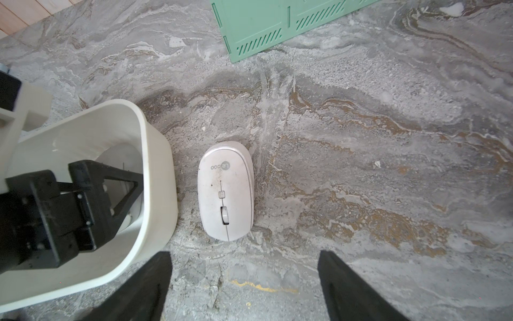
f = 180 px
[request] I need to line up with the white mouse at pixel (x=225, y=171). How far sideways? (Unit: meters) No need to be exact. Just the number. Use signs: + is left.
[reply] +0.02
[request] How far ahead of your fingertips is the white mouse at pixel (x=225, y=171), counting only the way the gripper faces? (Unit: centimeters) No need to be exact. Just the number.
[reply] 10
